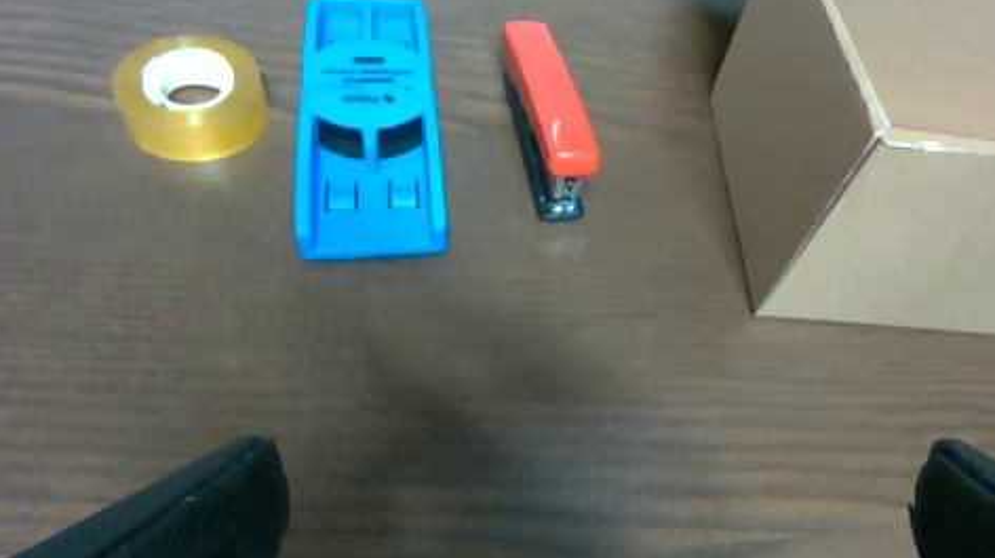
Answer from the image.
**Question:** A sideways reach starts at the yellow tape roll and ends at the blue magnetic whiteboard duster. Which image direction is that, left or right? Return JSON.
**Answer:** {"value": "right"}

**Question:** To extend this photo's scene beyond the blue magnetic whiteboard duster, continuing away from the gripper, should I add canvas on the left or right edge? Return JSON.
**Answer:** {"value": "left"}

**Question:** Which thirds line could the yellow tape roll reach without crossing the centre of the frame: right or left? Return JSON.
**Answer:** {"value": "left"}

